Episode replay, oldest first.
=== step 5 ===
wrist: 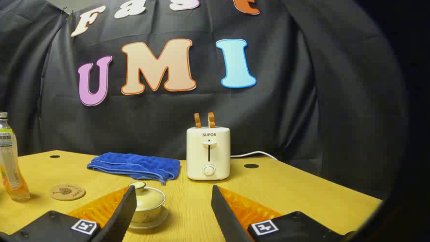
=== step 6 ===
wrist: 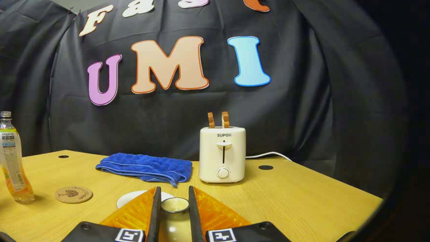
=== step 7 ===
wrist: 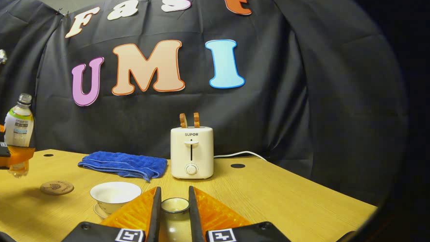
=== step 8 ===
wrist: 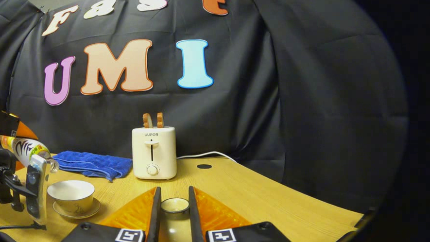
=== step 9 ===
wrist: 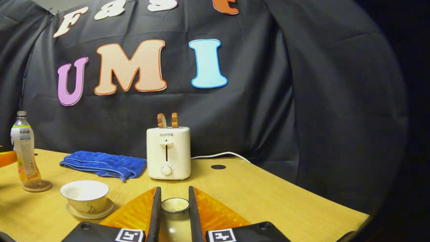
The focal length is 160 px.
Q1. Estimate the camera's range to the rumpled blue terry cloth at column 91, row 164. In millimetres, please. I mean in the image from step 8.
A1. approx. 380 millimeters

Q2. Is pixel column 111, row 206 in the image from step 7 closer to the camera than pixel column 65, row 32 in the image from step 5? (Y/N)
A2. Y

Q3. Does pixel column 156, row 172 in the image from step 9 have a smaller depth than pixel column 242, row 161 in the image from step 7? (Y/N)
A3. Y

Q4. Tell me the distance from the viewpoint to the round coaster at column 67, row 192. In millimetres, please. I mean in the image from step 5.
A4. approx. 206 millimeters

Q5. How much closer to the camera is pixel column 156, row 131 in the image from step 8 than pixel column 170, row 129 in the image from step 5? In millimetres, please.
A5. 331 millimeters

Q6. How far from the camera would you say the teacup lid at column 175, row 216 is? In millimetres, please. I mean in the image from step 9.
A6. approx. 103 millimeters

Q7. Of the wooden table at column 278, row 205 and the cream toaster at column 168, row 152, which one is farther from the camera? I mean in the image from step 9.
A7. the cream toaster

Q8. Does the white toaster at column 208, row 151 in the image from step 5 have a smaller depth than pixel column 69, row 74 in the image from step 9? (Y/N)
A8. Y

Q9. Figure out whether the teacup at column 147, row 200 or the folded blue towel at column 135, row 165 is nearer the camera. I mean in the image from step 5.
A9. the teacup

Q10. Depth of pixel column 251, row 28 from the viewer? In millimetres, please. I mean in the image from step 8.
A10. approx. 760 millimeters

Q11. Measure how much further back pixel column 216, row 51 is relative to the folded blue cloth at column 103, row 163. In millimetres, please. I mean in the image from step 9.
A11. approx. 328 millimeters

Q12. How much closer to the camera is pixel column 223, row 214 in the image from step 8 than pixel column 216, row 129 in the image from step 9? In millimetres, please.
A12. 633 millimeters

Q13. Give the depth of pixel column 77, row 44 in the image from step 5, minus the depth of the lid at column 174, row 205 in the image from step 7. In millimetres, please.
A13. 530 millimeters

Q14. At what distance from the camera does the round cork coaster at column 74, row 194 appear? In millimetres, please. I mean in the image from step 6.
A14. approx. 207 millimeters

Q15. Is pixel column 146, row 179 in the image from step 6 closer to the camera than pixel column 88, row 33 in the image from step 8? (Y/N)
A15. Y

